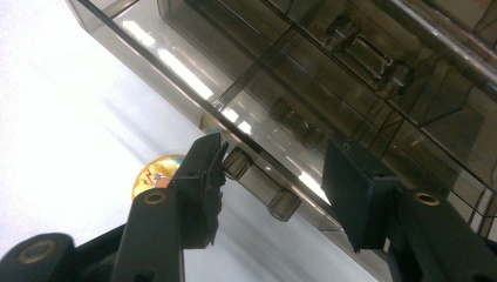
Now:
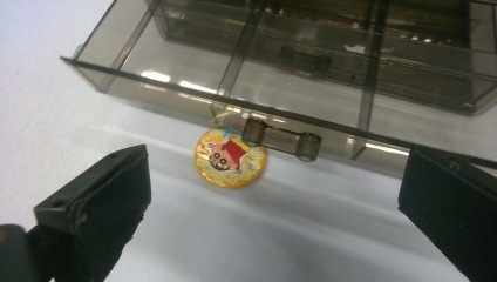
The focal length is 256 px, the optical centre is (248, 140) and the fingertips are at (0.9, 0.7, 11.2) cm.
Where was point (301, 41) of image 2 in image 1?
[302, 102]
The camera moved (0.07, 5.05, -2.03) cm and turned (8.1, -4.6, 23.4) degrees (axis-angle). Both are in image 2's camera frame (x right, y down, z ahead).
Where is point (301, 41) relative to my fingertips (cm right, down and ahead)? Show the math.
Match in image 1: (302, 102)
Lens distortion: small
With the camera's turn undone = (302, 102) rotated by (-8.1, 4.6, -23.4) degrees = (310, 115)
Shift in y = 115 - 41 = 74 px
Pixels from centre = 115 - 140 = -25 px
Depth = (focal length · move down - pixels from centre · move ahead) / shift = (256 · 5.05 - (-25) · (-2.03)) / 74 = (1292.8 - 50.75) / 74 = 1242.05 / 74 = 16.8 cm
Right of the camera = (x - centre x) · depth / focal length = (301 - 248) · 16.8 / 256 = 3.5 cm
Down from the camera = (y - centre y) · depth / focal length = (41 - 140) · 16.8 / 256 = -6.5 cm
Offset = (right, down, depth) - fingertips = (3.5, -6.5, 16.8) - (0.9, 0.7, 11.2) = (2.6, -7.2, 5.6) cm
Between the fingers? no
